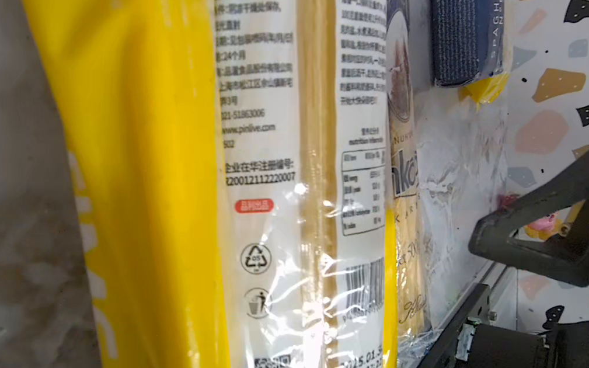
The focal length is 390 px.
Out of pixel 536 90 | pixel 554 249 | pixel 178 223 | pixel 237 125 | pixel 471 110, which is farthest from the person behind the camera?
pixel 536 90

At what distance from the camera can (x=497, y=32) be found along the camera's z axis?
1.237ft

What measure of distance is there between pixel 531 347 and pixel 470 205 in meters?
0.141

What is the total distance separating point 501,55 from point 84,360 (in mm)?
398

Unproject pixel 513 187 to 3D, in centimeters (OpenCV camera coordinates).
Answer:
(32.1, 0.9, 69.4)

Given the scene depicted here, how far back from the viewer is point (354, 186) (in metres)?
0.149

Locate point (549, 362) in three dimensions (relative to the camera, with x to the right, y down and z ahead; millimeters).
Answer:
(216, 148, 394)

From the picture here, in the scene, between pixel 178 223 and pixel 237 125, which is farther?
pixel 237 125

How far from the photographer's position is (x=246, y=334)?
5.07 inches

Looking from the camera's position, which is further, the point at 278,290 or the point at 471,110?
the point at 471,110

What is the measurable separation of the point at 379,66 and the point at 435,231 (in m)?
0.270

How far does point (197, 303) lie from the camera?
74 millimetres

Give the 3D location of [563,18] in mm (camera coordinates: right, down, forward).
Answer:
(339, -200, 631)

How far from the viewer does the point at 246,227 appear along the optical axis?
12.4 cm

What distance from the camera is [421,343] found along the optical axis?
35.5 centimetres

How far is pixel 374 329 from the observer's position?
0.168 meters

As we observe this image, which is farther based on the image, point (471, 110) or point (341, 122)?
point (471, 110)

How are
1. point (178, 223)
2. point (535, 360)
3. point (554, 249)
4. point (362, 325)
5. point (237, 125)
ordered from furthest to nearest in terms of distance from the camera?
1. point (535, 360)
2. point (554, 249)
3. point (362, 325)
4. point (237, 125)
5. point (178, 223)

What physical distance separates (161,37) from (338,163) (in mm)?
82

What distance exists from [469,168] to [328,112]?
0.376m

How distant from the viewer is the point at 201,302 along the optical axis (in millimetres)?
75

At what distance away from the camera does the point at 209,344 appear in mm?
75

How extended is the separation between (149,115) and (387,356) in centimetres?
15.3
